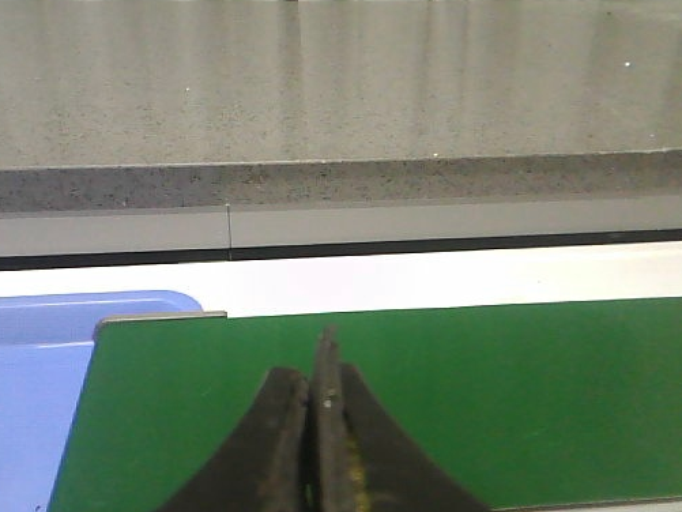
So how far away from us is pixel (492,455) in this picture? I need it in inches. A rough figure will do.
13 in.
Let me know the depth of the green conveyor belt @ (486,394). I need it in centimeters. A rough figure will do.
36 cm.
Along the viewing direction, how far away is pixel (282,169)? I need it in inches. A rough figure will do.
22 in.
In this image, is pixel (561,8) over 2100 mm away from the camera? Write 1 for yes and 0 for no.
0
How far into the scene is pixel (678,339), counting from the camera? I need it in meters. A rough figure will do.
0.41 m.
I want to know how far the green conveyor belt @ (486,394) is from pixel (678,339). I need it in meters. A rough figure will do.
0.14 m.
